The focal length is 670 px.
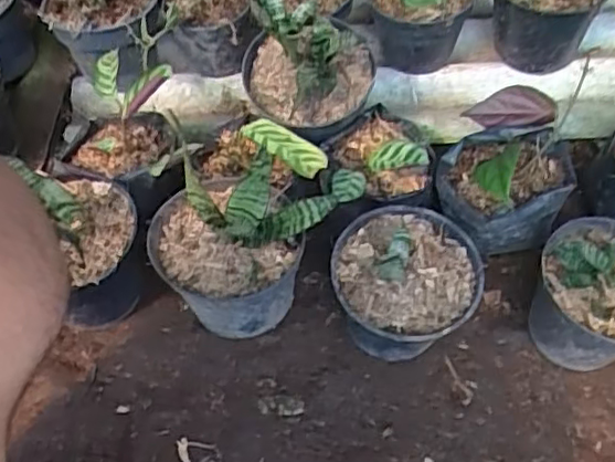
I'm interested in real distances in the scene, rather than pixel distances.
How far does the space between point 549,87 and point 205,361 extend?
51.1 centimetres

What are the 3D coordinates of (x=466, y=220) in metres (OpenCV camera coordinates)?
(0.145, -0.010, 0.607)

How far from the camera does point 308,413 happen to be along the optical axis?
0.591m

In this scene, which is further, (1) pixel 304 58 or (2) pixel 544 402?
(1) pixel 304 58

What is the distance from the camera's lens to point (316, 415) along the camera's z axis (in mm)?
590

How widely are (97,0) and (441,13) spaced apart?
0.380 metres

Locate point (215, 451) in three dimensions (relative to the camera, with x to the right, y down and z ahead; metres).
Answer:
(-0.078, 0.188, 0.573)

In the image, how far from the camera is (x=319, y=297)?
0.651 m

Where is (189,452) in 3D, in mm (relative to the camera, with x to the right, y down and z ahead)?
(-100, 188, 572)

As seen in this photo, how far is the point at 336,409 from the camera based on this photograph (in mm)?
593

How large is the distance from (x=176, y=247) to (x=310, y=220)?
0.450 feet

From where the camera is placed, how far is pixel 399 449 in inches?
22.48

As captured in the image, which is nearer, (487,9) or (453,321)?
(453,321)

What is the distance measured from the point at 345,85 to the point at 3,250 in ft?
1.639

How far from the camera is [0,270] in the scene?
189 mm

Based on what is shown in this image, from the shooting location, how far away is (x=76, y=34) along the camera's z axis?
73.7 centimetres

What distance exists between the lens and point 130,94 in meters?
0.616

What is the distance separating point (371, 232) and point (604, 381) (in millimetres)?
254

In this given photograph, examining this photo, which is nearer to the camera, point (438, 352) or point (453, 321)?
point (453, 321)

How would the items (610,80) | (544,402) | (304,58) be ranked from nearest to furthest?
(544,402) < (304,58) < (610,80)

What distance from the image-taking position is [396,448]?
57.2cm

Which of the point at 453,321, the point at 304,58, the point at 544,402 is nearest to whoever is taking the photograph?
the point at 453,321

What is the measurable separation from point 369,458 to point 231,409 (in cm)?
12.9
